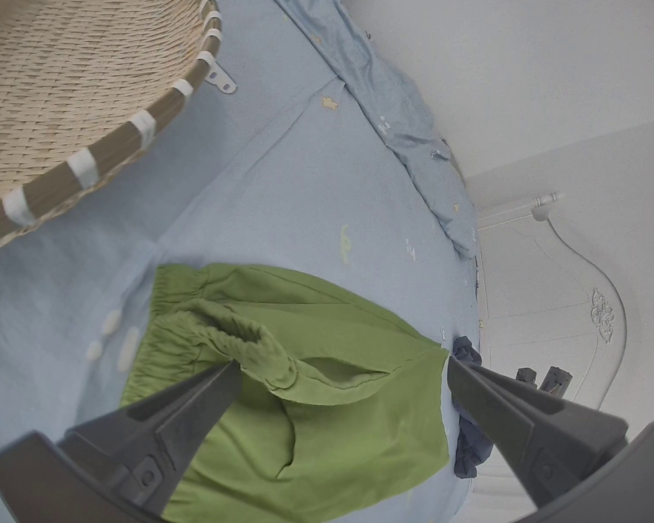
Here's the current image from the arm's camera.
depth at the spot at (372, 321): 26.9 cm
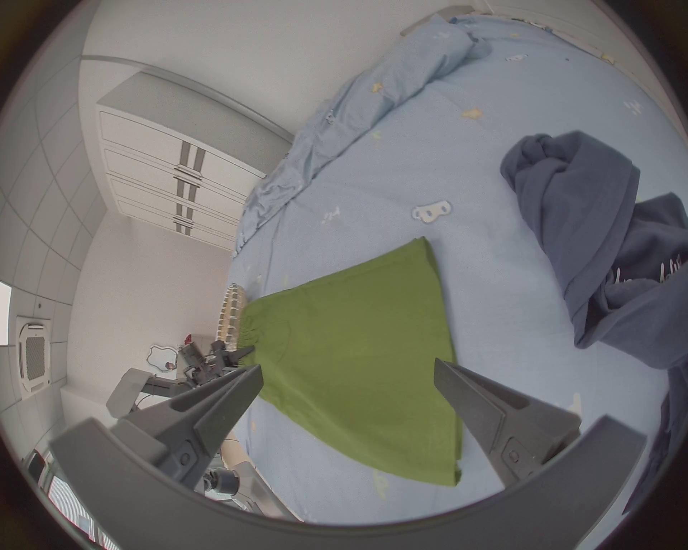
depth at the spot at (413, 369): 17.9 cm
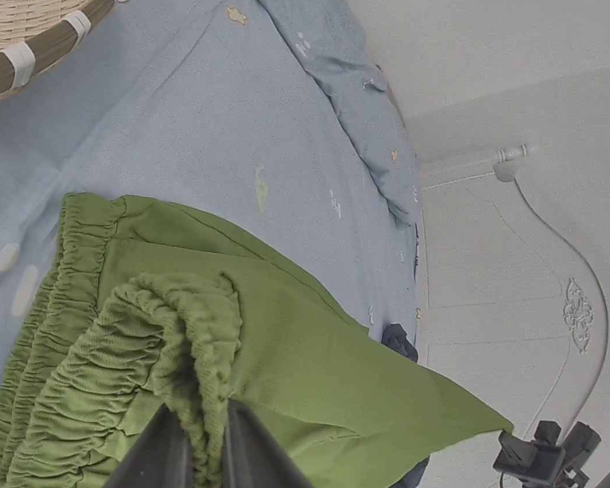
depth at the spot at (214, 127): 25.0 cm
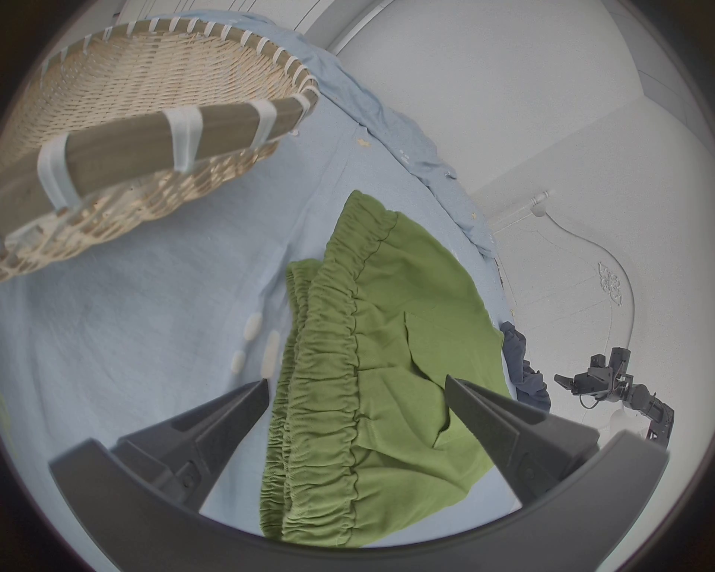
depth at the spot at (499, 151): 113.2 cm
